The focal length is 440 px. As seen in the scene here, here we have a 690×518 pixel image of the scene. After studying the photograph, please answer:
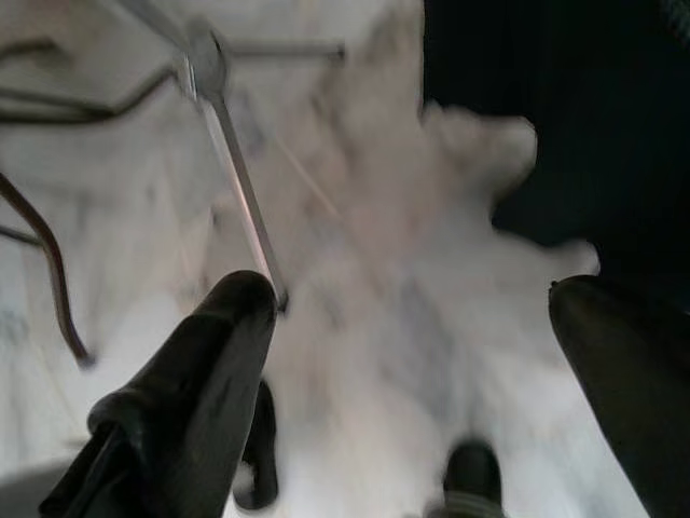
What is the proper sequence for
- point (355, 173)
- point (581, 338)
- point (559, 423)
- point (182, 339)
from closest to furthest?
point (182, 339) < point (581, 338) < point (559, 423) < point (355, 173)

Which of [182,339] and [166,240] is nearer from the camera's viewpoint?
[182,339]

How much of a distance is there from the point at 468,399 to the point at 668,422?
0.57 meters

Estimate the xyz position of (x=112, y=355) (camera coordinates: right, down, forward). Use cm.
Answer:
(-42.0, 18.6, 78.2)

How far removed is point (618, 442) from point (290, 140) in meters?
0.74

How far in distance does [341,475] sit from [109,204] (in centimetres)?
66.0

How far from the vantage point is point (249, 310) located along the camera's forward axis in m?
0.09

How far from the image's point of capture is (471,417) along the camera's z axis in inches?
23.48

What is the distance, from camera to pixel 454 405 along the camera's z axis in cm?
60.6

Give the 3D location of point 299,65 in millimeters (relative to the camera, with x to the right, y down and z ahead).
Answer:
(-85, -348, 805)

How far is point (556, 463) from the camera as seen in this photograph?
557 mm

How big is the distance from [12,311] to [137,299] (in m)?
0.30

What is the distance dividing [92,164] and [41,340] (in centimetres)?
36.0

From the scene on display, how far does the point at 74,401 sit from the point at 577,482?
0.82 metres

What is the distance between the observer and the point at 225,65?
0.48 m

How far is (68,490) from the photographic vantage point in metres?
0.05

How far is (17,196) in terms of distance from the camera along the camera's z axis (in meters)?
0.63

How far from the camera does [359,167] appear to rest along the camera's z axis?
719 millimetres

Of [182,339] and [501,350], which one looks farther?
[501,350]

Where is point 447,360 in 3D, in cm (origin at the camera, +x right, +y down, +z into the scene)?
(14.7, 15.5, 61.9)

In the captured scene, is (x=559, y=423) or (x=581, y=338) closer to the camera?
(x=581, y=338)

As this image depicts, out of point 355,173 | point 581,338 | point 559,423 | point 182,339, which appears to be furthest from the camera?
point 355,173

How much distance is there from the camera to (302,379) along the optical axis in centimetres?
67.1
